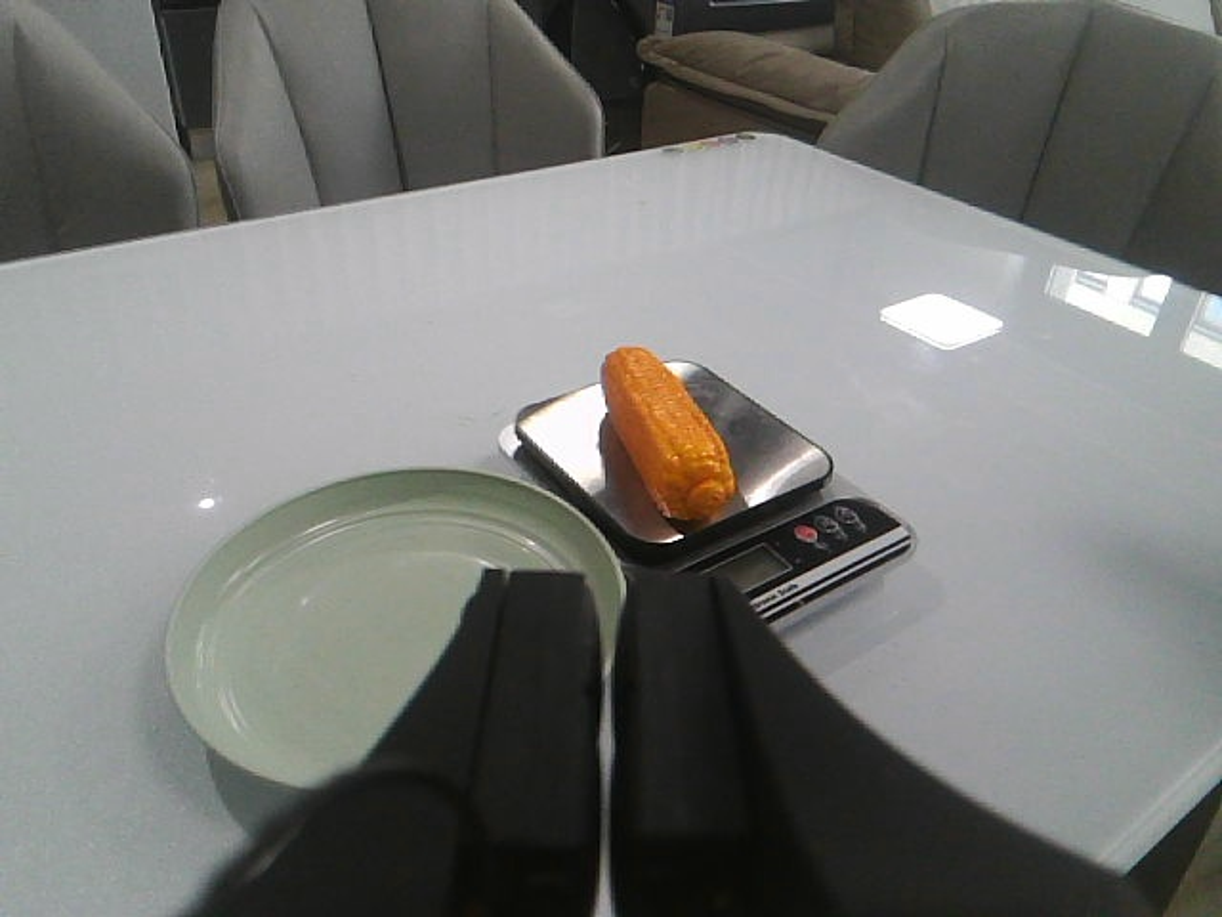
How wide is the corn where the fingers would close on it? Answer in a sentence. To fit around the corn, the fingers should spread 4.2 centimetres.
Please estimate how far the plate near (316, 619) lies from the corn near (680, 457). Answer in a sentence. The actual distance between the plate near (316, 619) and the corn near (680, 457) is close to 18.4 centimetres.
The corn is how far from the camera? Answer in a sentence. The range from the camera to the corn is 43.7 centimetres.
